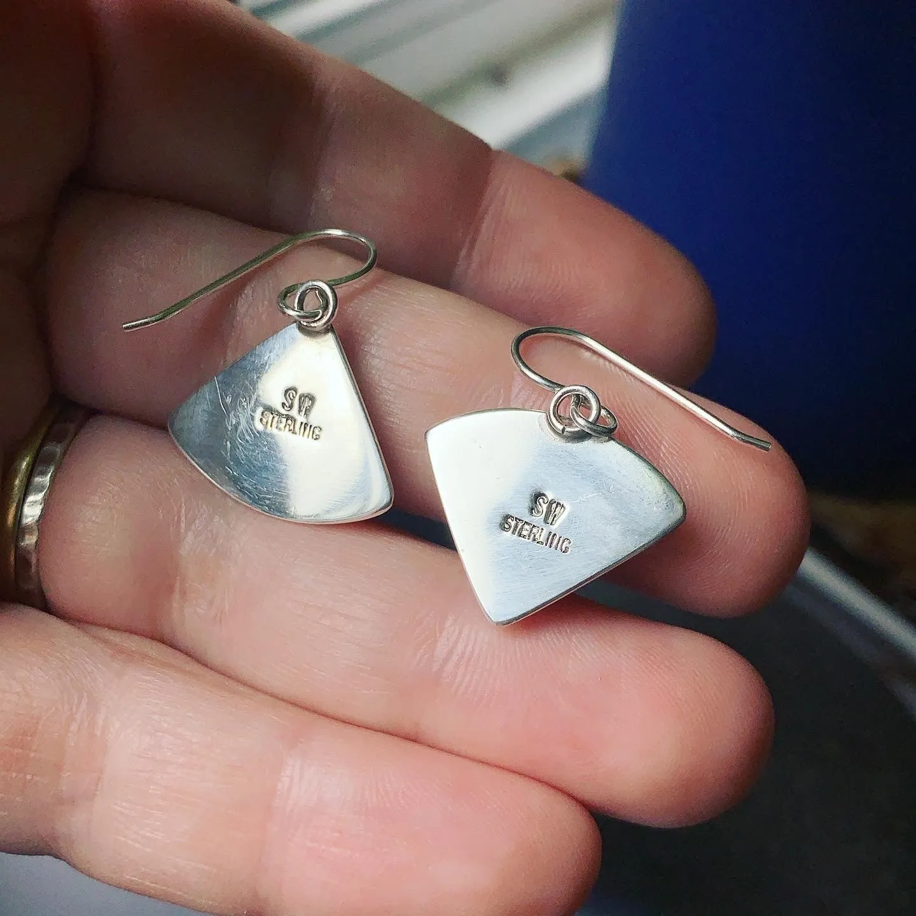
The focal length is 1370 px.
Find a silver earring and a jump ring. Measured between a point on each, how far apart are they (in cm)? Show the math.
Silver earring: pixel (553, 489), depth ≈ 12.4 cm
Jump ring: pixel (310, 314), depth ≈ 12.8 cm
Difference across the image ≈ 2.8 cm
Depth difference = 12.8 − 12.4 = 0.4 cm
Total distance = √(difference across the image² + depth difference²) = √(2.8² + 0.4²) = 2.8 cm
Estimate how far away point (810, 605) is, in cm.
16.4
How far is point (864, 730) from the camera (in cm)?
15.5
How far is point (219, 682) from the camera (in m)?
0.122
